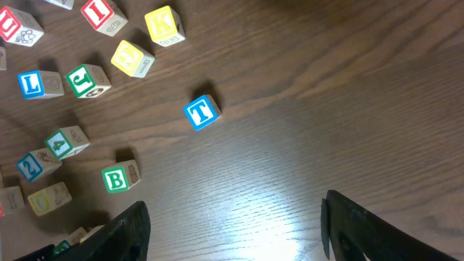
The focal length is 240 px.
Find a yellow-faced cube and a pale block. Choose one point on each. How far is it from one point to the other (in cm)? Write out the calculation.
Yellow-faced cube: pixel (133, 60), depth ≈ 26.0 cm
Pale block: pixel (51, 198), depth ≈ 30.3 cm
Gap in the image plane ≈ 20.8 cm
Depth gap = 30.3 − 26.0 = 4.3 cm
Total distance = √(gap in the image plane² + depth gap²) = √(20.8² + 4.3²) = 21.2 cm
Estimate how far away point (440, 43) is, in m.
0.247
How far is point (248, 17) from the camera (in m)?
0.267
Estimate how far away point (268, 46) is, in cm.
26.9
